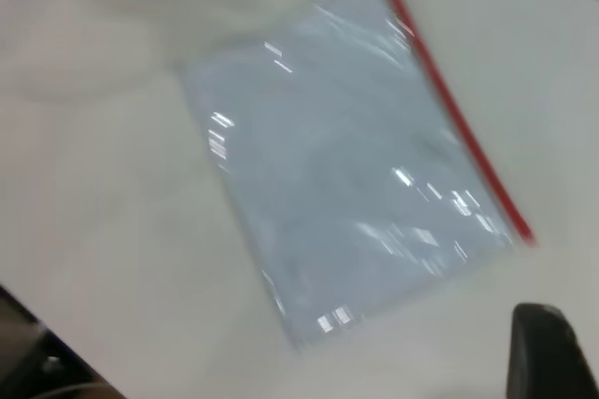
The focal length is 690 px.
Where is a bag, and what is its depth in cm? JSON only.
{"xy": [333, 157], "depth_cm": 66.0}
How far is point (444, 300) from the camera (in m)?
0.609
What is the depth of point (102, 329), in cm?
62.4
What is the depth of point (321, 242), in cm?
63.3
